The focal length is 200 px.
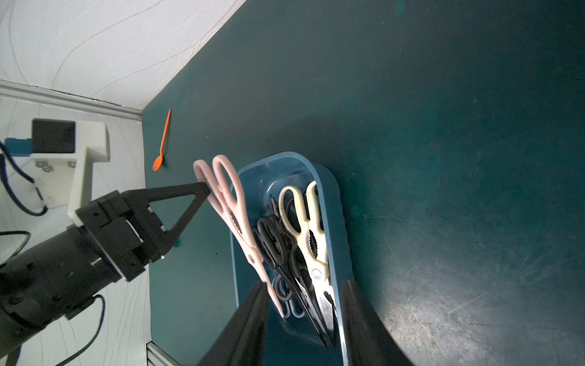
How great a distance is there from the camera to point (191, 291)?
49.3 centimetres

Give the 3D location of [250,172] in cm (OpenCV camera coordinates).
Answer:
(-6.3, -1.0, 29.1)

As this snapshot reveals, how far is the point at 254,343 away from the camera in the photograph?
0.218 feet

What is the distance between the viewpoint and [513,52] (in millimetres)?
176

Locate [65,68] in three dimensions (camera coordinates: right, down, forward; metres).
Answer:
(-0.565, -0.254, 0.503)

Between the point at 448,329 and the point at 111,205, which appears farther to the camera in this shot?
the point at 448,329

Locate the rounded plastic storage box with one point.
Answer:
(333, 210)

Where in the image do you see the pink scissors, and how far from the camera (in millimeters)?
(236, 209), 229 millimeters

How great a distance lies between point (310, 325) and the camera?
11.34 inches

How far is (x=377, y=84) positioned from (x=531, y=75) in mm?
126

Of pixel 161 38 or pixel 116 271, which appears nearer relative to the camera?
pixel 116 271

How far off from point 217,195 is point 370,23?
269 millimetres

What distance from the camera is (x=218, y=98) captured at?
0.443m

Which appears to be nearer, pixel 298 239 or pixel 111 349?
pixel 298 239

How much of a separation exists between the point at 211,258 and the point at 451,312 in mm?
414

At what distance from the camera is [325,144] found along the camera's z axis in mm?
284

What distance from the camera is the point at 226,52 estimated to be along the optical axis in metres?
0.429

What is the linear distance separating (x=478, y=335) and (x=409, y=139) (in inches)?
7.14

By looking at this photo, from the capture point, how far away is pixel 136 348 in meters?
0.633
